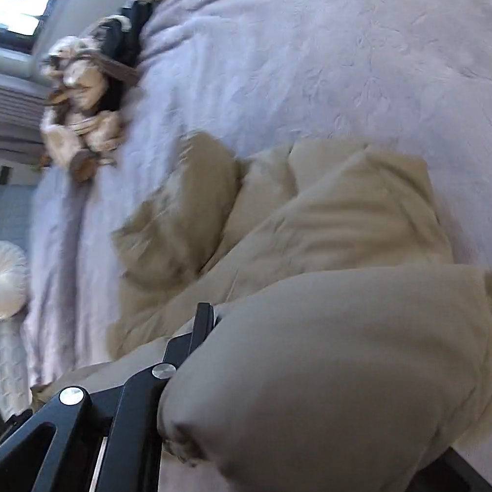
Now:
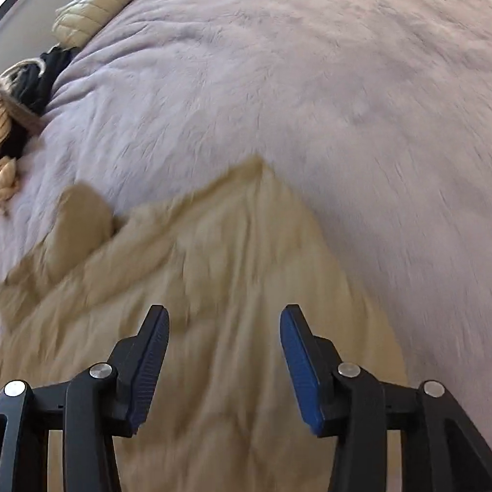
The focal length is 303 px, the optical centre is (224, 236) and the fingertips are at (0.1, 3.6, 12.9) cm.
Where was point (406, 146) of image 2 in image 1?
out of view
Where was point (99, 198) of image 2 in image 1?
[218, 142]
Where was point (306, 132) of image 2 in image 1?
[418, 78]
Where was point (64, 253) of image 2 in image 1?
[190, 200]
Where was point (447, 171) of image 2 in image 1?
out of view
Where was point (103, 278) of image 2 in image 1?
[234, 222]
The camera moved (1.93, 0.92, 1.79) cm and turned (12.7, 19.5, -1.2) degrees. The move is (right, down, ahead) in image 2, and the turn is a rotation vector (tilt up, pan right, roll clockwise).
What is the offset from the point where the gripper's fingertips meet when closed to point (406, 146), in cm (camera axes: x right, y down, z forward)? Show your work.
Same point in image 1: out of view, so can't triangulate
Estimated depth ≈ 19.6 cm
Right of the camera ≈ 14.1 cm
Down from the camera ≈ -7.0 cm
Offset = (right, down, depth) − fingertips = (14.1, -7.0, 19.6) − (0.1, 3.6, 12.9) = (14.0, -10.6, 6.7) cm
Would the fingertips close on that exact spot? no
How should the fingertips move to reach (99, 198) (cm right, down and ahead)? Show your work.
Same point in image 1: (218, 142)
Lens distortion: too large to triangulate
Estimated depth ≈ 30.3 cm
Right of the camera ≈ -13.4 cm
Down from the camera ≈ -4.2 cm
Offset = (right, down, depth) − fingertips = (-13.4, -4.2, 30.3) − (0.1, 3.6, 12.9) = (-13.5, -7.8, 17.4) cm
Would the fingertips close on that exact spot? no
